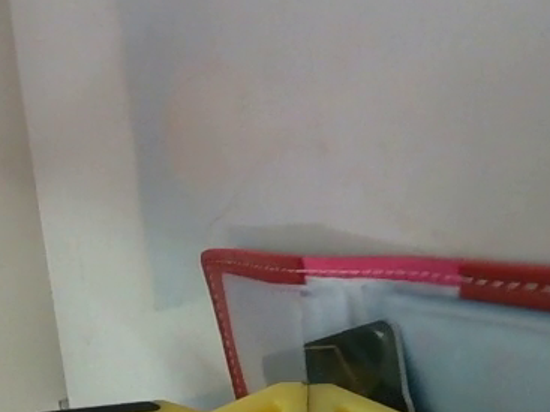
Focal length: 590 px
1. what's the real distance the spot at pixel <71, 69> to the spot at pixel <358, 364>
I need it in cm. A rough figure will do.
31 cm
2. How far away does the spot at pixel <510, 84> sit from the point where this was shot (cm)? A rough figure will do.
8 cm
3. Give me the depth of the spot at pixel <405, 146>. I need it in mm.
103 mm
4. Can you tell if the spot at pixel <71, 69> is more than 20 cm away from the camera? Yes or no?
yes
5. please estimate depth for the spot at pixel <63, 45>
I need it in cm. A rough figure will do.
37 cm
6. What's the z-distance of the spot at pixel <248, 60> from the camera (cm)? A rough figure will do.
15 cm
